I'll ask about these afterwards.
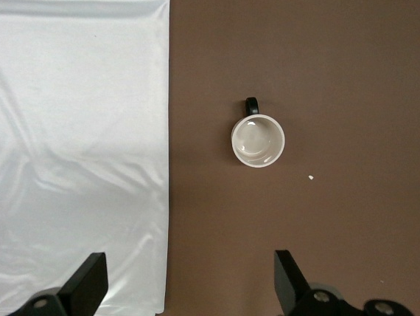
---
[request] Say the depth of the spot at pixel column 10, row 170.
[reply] roughly 60.9 cm
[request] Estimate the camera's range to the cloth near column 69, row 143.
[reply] roughly 59.8 cm
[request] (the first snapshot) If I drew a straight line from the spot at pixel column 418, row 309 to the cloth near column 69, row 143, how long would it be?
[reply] roughly 86.1 cm
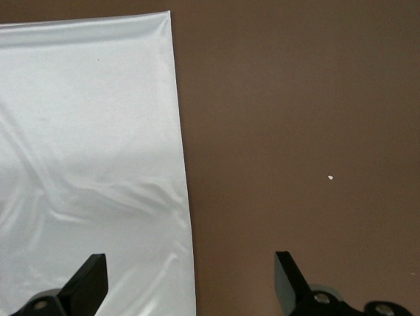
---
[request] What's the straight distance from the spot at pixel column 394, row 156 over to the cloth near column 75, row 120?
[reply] roughly 66.3 cm
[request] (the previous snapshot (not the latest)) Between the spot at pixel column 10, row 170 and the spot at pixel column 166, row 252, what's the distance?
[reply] roughly 37.9 cm
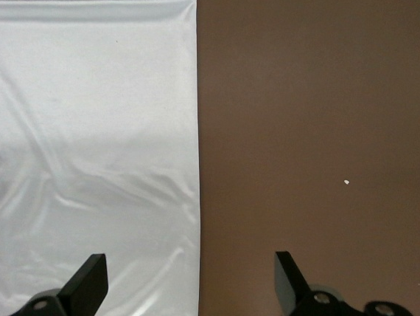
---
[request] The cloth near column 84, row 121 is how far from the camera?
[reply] roughly 55.0 cm
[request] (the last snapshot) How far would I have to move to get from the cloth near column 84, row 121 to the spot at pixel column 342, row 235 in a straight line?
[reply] roughly 57.6 cm
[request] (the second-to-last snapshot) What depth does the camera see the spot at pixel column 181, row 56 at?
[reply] roughly 55.4 cm
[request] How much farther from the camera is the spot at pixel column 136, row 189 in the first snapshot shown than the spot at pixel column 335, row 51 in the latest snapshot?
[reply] 8.1 cm
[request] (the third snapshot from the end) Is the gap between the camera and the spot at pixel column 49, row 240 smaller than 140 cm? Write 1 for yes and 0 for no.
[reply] 1
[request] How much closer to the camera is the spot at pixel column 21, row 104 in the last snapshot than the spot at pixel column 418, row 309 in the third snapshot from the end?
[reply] 11.2 cm
